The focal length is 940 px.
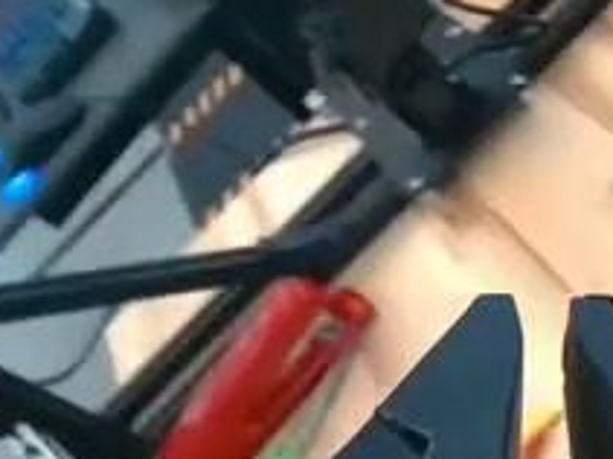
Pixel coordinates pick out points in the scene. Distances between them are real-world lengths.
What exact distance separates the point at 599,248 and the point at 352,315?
19.0cm

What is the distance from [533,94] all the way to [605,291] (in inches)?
7.76

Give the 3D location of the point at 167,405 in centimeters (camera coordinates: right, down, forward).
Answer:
(-10.3, 13.5, 76.4)

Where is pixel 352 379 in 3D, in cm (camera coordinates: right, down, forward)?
(3.5, 10.3, 66.2)

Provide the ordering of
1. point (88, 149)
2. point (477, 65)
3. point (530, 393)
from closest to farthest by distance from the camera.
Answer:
point (530, 393), point (477, 65), point (88, 149)

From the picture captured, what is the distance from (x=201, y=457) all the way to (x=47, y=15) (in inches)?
28.58

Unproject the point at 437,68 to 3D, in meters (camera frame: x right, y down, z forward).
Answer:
(0.097, -0.118, 0.680)

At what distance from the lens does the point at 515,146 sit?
0.674 meters

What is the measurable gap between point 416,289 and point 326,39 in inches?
7.27

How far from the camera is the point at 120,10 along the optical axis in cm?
113.3

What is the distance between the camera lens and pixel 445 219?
2.249 feet

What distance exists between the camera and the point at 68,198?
41.15 inches

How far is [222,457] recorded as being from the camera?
0.674 m

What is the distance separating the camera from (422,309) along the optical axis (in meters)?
0.652

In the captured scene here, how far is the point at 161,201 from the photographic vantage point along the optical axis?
2.792m

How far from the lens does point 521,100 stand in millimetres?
695

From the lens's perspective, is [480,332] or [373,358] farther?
[373,358]

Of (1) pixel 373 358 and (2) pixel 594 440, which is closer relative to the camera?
(2) pixel 594 440

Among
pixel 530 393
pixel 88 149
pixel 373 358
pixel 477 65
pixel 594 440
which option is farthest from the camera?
pixel 88 149

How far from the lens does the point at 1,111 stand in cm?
114.3

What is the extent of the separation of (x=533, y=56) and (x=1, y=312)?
1.348 feet

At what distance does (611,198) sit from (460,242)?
0.118m
